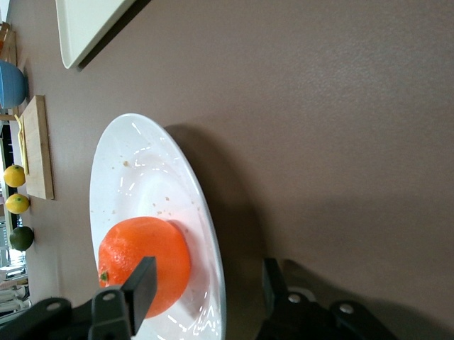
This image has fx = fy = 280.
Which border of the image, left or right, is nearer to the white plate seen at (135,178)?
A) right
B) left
B
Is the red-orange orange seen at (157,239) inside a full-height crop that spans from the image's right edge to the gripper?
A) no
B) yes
A
